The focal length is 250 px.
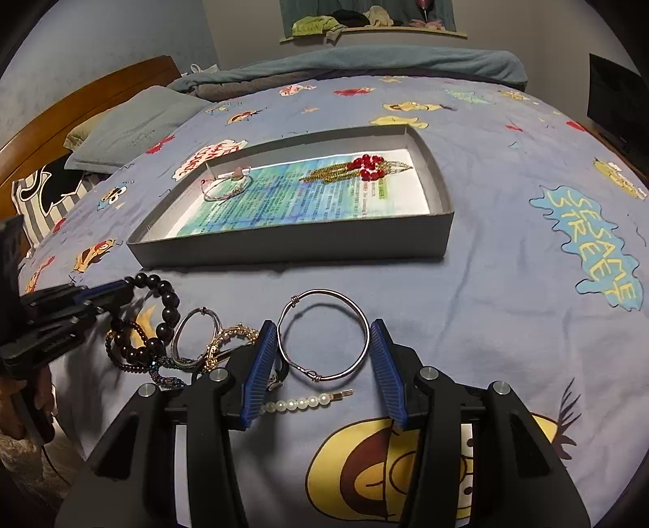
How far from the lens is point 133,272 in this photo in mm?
229

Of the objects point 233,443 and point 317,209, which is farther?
point 317,209

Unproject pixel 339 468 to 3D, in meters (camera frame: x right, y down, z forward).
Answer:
(0.009, 0.097, 0.091)

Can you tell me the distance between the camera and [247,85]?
0.933m

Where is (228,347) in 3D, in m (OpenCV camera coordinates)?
(-0.057, 0.050, 0.141)

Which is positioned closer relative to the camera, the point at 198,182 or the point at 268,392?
the point at 268,392

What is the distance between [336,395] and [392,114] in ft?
1.535

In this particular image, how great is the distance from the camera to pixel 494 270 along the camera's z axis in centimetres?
13.8

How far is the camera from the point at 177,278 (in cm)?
20.0

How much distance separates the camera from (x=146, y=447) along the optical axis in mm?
39

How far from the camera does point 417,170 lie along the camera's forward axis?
229 mm

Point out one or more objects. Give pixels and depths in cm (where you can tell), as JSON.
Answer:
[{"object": "grey tray", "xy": [308, 243], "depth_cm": 16.1}, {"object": "pearl hair clip", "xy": [306, 403], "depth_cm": 11.3}, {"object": "pink bracelet", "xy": [226, 189]}, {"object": "thin silver bangle", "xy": [324, 334]}, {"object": "bed", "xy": [506, 285], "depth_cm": 12.7}]

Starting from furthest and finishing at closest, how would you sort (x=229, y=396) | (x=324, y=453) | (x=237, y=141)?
(x=237, y=141)
(x=324, y=453)
(x=229, y=396)

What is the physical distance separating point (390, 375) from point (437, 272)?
0.089 metres

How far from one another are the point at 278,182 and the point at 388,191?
0.131 m

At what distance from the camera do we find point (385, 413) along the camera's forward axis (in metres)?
0.104

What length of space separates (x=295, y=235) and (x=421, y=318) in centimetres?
9.0

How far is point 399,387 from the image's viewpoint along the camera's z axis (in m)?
0.070
